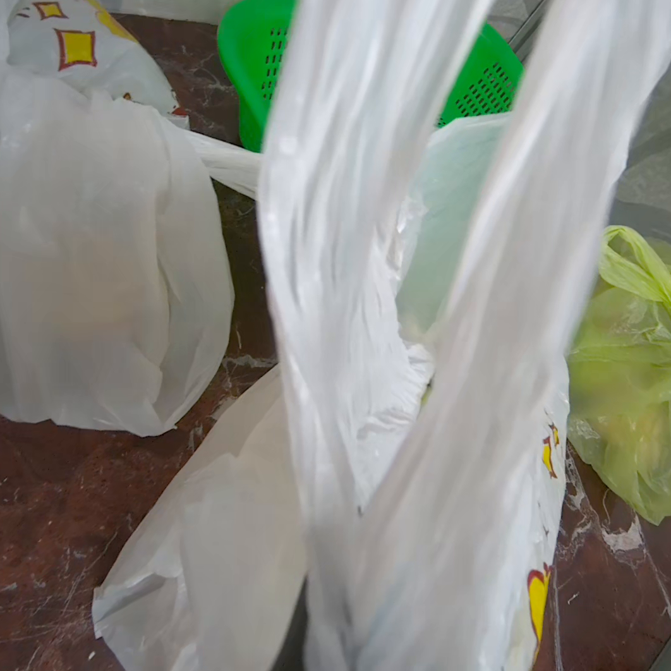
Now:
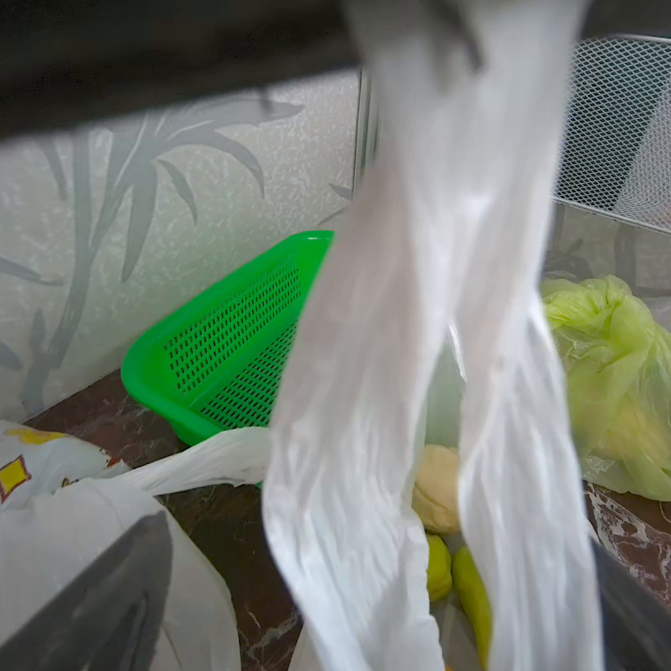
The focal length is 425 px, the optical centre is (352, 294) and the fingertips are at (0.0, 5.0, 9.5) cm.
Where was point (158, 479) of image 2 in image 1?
[218, 161]
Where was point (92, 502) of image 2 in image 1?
[151, 137]
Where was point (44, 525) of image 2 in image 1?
[96, 125]
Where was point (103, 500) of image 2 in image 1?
[161, 143]
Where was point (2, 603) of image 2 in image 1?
[32, 174]
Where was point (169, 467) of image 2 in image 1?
[231, 156]
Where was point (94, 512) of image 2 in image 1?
[149, 149]
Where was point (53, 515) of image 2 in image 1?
[108, 121]
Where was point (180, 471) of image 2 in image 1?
[239, 168]
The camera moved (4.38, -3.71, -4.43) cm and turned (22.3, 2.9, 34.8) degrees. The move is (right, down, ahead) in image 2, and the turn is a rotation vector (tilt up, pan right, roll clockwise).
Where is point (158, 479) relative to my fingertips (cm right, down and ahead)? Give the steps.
Match in image 1: (218, 161)
Lens distortion: small, but non-square pixels can throw off triangulation
Depth ≈ 28.9 cm
Right of the camera ≈ -13.2 cm
Down from the camera ≈ 11.7 cm
From the fingertips = (right, down, depth) − fingertips = (-13.2, 11.7, 28.9) − (0.0, 5.0, 9.5) = (-13.2, 6.7, 19.4) cm
Between the fingers? no
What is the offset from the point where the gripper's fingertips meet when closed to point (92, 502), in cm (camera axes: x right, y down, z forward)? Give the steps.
Match in image 1: (151, 137)
Lens distortion: small, but non-square pixels can throw off triangulation
Depth ≈ 26.2 cm
Right of the camera ≈ -16.1 cm
Down from the camera ≈ 12.0 cm
From the fingertips = (right, down, depth) − fingertips = (-16.1, 12.0, 26.2) − (0.0, 5.0, 9.5) = (-16.1, 7.0, 16.7) cm
Between the fingers? no
